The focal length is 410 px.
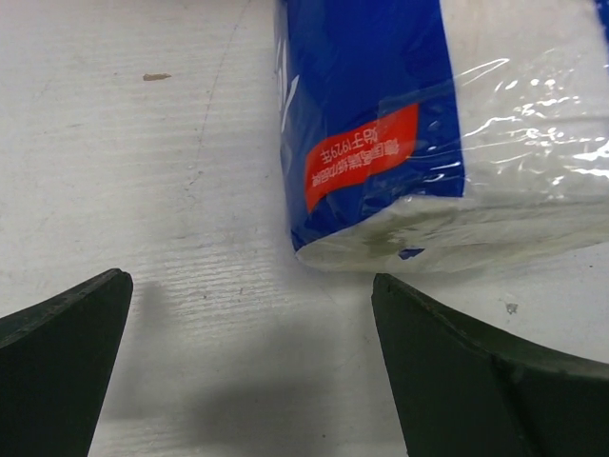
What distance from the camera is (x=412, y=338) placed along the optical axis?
0.365 feet

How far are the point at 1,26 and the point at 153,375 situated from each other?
7.03 inches

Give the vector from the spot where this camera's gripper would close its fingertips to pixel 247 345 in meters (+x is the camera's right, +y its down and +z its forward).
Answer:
(-0.003, 0.028, 0.016)

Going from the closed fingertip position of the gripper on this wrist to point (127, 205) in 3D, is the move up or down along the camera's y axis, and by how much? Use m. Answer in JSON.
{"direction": "up", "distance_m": 0.029}

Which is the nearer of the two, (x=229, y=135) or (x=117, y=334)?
(x=117, y=334)

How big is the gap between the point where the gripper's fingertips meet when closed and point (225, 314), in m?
0.026

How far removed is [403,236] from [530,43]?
4.8 cm

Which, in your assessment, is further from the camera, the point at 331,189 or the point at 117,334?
the point at 117,334

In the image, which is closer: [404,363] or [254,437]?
[404,363]

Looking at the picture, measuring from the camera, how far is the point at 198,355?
0.525 ft

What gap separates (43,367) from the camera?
87mm

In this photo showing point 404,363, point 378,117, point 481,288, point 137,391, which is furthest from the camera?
point 481,288

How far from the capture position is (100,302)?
11.9cm

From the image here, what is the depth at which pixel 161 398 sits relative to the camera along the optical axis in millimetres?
155

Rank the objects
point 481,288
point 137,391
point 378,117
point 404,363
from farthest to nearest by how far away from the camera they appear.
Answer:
point 481,288 → point 137,391 → point 404,363 → point 378,117

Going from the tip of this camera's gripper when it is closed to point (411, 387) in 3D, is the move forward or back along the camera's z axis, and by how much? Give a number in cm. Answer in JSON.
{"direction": "back", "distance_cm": 3.5}

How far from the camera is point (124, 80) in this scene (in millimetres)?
183

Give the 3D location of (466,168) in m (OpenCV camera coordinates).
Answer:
(0.030, -0.011, 0.081)

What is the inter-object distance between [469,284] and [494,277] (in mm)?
11

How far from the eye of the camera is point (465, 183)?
8.1 cm

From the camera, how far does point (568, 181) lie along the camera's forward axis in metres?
0.080

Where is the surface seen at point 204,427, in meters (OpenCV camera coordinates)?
(-0.039, 0.077, 0.154)

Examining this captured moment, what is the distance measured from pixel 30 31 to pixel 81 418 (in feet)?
0.587

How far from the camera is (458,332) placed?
92 millimetres

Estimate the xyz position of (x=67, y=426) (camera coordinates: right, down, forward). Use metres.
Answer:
(-0.060, 0.050, 0.098)

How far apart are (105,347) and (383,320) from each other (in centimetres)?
9.0

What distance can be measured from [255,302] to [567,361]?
11.3 centimetres
